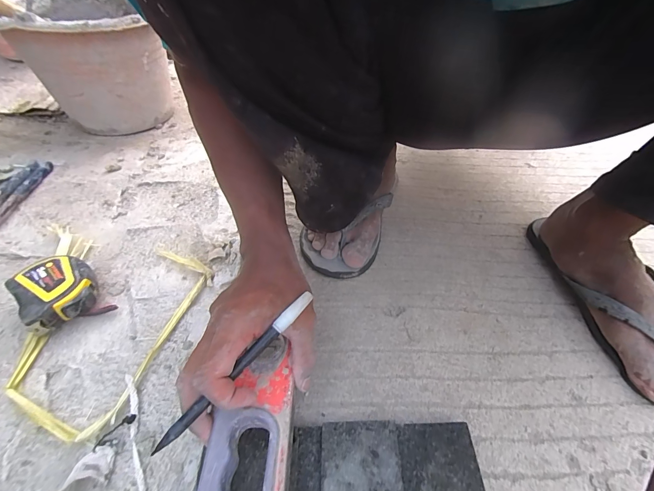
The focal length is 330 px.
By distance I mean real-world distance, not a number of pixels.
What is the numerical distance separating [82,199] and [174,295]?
0.26m

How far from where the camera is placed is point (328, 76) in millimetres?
203

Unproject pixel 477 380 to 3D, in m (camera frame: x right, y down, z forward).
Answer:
(0.146, 0.130, 0.307)

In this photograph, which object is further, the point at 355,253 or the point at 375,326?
the point at 355,253

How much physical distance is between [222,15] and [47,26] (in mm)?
531

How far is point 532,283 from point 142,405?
0.44 m

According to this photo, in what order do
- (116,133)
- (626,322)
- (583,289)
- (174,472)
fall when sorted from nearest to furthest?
(174,472) < (626,322) < (583,289) < (116,133)

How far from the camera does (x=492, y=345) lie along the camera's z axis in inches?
13.15

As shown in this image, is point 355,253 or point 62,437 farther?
point 355,253

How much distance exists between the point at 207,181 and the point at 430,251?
37.2 centimetres

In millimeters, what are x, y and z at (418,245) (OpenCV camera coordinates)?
(125, 0, 439)

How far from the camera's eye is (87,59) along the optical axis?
0.56 metres

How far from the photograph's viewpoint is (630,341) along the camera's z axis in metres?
0.30

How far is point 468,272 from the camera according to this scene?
0.41 meters

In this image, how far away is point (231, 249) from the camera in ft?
1.44

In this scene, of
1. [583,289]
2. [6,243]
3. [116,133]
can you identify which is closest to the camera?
[583,289]

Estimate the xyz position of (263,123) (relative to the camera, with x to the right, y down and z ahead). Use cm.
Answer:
(-4.3, -8.4, 22.8)

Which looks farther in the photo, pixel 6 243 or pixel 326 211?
pixel 6 243

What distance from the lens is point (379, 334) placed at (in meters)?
0.34

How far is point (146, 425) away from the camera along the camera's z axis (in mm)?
294

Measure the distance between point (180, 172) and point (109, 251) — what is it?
187mm

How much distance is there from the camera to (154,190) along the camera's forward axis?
53.9 cm

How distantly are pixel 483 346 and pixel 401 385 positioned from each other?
100mm
